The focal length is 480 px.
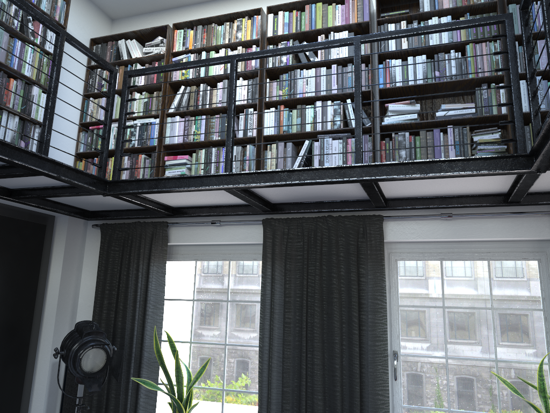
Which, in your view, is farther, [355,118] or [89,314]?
[89,314]

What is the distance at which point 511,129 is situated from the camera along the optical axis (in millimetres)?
3402

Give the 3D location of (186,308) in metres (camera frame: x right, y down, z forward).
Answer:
(-0.75, 1.04, 4.06)

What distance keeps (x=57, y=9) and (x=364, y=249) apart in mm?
3075

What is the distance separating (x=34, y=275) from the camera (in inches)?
156

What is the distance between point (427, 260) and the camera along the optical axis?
3.51m

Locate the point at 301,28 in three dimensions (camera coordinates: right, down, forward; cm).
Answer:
(21, -130, 388)

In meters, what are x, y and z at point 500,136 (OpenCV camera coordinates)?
(1.52, -0.34, 3.22)

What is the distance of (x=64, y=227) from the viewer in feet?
13.7

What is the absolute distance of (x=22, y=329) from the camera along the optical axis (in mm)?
3818

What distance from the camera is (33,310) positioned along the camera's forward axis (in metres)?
3.93

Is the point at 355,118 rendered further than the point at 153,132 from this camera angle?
No

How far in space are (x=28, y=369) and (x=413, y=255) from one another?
319cm

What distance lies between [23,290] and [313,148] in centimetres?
259

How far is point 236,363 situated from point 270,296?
674mm

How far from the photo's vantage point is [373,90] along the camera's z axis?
11.7 ft

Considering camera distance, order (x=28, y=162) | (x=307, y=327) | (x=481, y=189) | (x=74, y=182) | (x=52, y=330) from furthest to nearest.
(x=52, y=330)
(x=307, y=327)
(x=481, y=189)
(x=74, y=182)
(x=28, y=162)

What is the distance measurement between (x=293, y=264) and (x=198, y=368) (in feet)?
4.01

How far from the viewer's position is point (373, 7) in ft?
12.9

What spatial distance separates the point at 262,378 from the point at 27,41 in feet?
9.96

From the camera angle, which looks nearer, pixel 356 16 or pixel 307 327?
pixel 307 327

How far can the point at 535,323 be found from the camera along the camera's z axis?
3.21 meters

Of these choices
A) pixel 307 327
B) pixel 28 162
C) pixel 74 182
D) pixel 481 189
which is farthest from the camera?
pixel 307 327
